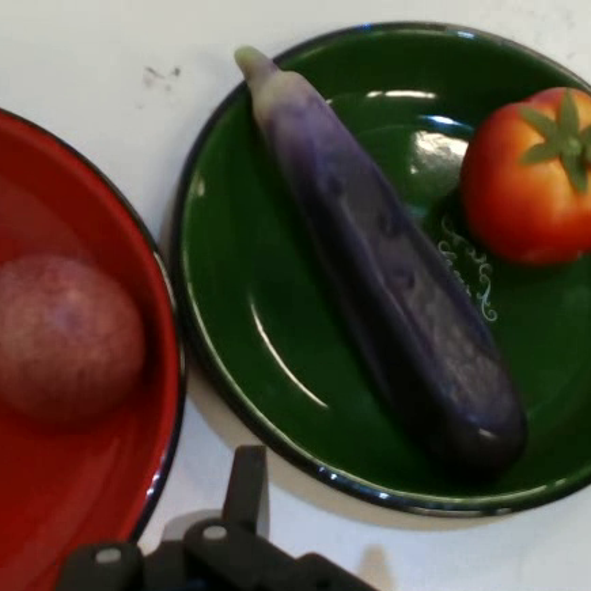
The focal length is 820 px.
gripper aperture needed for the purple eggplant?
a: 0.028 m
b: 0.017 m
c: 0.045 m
c
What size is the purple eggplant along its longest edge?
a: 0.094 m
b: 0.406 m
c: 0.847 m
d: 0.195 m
d
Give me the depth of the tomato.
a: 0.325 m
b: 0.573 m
a
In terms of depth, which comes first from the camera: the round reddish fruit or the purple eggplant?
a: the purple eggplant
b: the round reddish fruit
b
